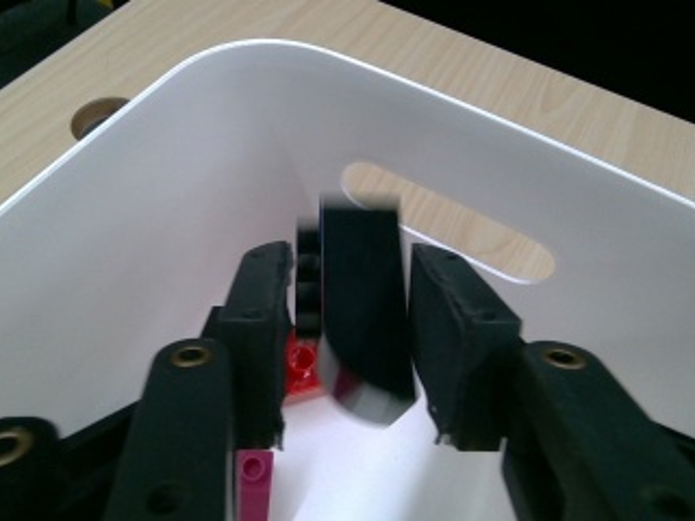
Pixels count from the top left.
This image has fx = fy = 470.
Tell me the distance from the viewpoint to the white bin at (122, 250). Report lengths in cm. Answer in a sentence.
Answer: Looking through the camera, the white bin at (122, 250) is about 14.9 cm away.
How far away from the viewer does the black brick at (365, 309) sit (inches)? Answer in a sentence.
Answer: From the lens, the black brick at (365, 309) is about 3.8 in away.
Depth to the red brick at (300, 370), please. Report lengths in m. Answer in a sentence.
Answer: The red brick at (300, 370) appears at a camera distance of 0.218 m.
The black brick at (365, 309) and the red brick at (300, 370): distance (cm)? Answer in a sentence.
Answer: The distance separating the black brick at (365, 309) and the red brick at (300, 370) is roughly 13.0 cm.
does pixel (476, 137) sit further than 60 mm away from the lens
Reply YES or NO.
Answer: YES
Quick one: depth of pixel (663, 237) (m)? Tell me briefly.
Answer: Pixel (663, 237) sits 0.140 m from the camera.
